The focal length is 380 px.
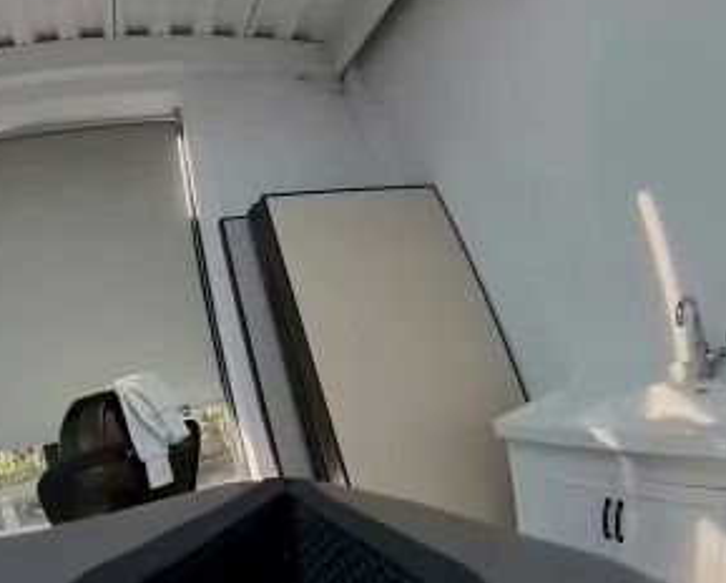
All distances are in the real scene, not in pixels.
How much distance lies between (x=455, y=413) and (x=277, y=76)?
84.40 inches

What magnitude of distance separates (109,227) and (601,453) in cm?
223.0

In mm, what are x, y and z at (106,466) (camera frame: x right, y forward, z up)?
(-625, 761, -444)

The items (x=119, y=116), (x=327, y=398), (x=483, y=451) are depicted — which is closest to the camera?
(x=327, y=398)

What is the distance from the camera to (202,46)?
6.004ft

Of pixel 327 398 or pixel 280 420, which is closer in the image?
pixel 327 398

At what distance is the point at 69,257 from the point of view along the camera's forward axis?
155.2 centimetres

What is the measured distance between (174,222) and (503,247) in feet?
5.440

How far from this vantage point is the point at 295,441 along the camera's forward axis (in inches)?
61.05

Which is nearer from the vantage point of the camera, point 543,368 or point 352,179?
point 543,368

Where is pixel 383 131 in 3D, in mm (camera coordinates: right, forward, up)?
(140, 2234, 965)

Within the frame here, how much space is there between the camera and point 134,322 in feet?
5.503

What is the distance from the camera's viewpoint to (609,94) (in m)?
1.164

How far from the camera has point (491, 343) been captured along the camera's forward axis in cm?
170.9

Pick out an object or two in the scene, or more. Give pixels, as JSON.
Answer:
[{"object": "cabinet", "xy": [709, 523]}]

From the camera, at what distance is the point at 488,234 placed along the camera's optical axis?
1755 millimetres

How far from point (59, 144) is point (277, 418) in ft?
6.171

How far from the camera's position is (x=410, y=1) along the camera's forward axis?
70.84 inches
